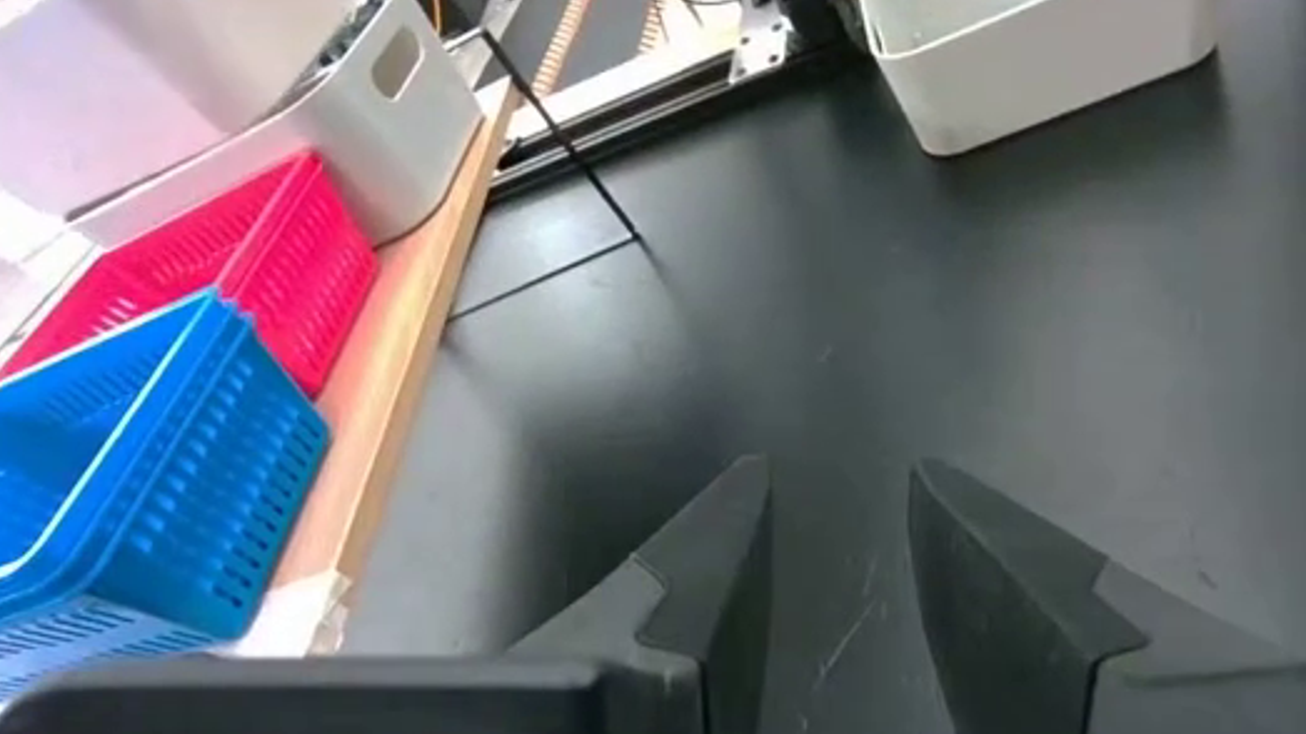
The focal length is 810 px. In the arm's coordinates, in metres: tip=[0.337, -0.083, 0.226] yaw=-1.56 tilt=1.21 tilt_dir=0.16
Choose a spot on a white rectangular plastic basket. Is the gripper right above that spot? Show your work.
White rectangular plastic basket: at (1020, 33)
Going straight down, the gripper lands: below the image
Gap right in the image ≈ 0.087 m
Gap up in the image ≈ 0.371 m
Image right, in the arm's axes = (cos(yaw), sin(yaw)) = (cos(-1.56), sin(-1.56)) = (0.011, -1.000)
Image up, in the arm's axes = (-sin(yaw), cos(yaw)) = (1.000, 0.011)
Move = gap right * image right + gap up * image up = 0.087 * (0.011, -1.000) + 0.371 * (1.000, 0.011) = (0.372, -0.083) m
New position = tip + move = (0.337, -0.083) + (0.372, -0.083) = (0.709, -0.166) m
Distance to move = sqrt(0.372^2 + (-0.083)^2) = 0.381 m
Lined up (within 0.02 m)? 0.381 >= 0.02, so no
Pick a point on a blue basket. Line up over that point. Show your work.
Blue basket: at (143, 450)
Going straight down, the gripper lands: below the image
Gap right in the image ≈ -0.226 m
Gap up in the image ≈ 0.092 m
Image right, in the arm's axes = (cos(yaw), sin(yaw)) = (cos(-1.56), sin(-1.56)) = (0.011, -1.000)
Image up, in the arm's axes = (-sin(yaw), cos(yaw)) = (1.000, 0.011)
Move = gap right * image right + gap up * image up = -0.226 * (0.011, -1.000) + 0.092 * (1.000, 0.011) = (0.090, 0.227) m
New position = tip + move = (0.337, -0.083) + (0.090, 0.227) = (0.427, 0.144) m
Distance to move = sqrt(0.090^2 + 0.227^2) = 0.244 m
Lined up already (within 0.02 m)? 0.244 >= 0.02, so no
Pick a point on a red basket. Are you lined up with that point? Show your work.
Red basket: at (270, 243)
Going straight down, the gripper lands: below the image
Gap right in the image ≈ -0.240 m
Gap up in the image ≈ 0.208 m
Image right, in the arm's axes = (cos(yaw), sin(yaw)) = (cos(-1.56), sin(-1.56)) = (0.011, -1.000)
Image up, in the arm's axes = (-sin(yaw), cos(yaw)) = (1.000, 0.011)
Move = gap right * image right + gap up * image up = -0.240 * (0.011, -1.000) + 0.208 * (1.000, 0.011) = (0.205, 0.242) m
New position = tip + move = (0.337, -0.083) + (0.205, 0.242) = (0.542, 0.159) m
Distance to move = sqrt(0.205^2 + 0.242^2) = 0.317 m
Lined up (within 0.02 m)? 0.317 >= 0.02, so no
